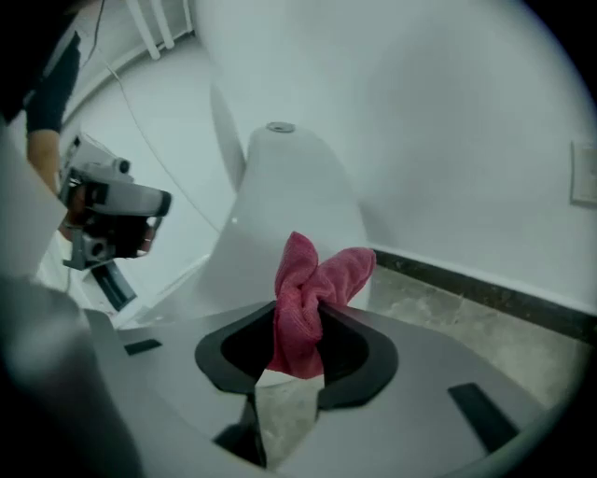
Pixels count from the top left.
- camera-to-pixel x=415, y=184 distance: 11.2 inches.
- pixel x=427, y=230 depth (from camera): 12.3 inches.
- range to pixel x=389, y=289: 18.0 inches.
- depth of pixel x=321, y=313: 3.5 inches.
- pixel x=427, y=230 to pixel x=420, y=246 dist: 2.9 inches.
